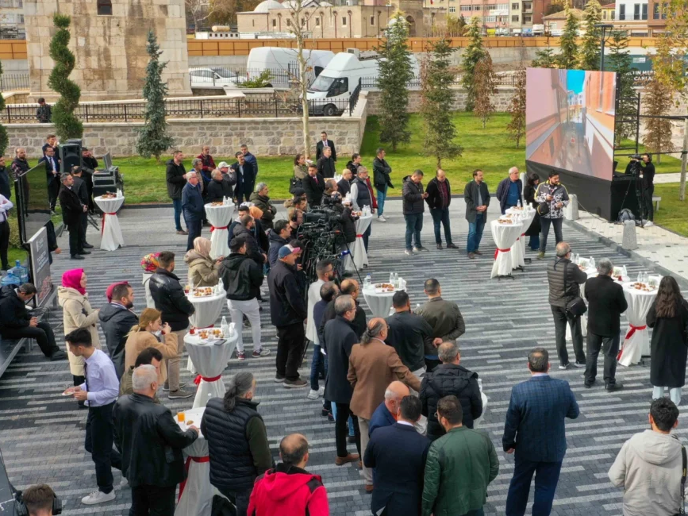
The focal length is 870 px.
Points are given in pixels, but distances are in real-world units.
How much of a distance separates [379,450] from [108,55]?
28021 millimetres

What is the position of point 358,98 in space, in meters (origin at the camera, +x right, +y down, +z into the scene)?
(0.56, -6.29, 34.20)

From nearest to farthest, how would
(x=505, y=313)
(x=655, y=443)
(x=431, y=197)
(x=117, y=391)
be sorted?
1. (x=655, y=443)
2. (x=117, y=391)
3. (x=505, y=313)
4. (x=431, y=197)

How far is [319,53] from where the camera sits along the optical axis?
1652 inches

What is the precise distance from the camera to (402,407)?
556 cm

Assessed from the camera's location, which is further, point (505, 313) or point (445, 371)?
point (505, 313)

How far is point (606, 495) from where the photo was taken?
721 cm

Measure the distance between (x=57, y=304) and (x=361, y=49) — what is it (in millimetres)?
42098

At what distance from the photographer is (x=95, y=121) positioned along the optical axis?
91.6ft

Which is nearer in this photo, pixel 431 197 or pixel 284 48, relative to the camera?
pixel 431 197

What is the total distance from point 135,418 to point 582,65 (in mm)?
32730

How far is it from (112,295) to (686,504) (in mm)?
5291

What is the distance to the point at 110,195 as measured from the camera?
15.9m

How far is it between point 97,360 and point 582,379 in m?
5.50

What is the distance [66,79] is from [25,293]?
14.0 m

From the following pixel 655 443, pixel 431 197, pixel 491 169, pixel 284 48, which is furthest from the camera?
pixel 284 48

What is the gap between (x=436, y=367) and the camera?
650cm

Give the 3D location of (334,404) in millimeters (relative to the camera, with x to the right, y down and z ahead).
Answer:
(-88, 1347, 7960)

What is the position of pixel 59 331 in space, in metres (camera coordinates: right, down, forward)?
(-3.79, 0.98, 11.47)

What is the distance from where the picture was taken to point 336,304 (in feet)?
24.3

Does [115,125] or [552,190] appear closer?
[552,190]

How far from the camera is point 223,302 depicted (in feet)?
34.0

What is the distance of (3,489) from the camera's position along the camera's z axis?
18.6ft
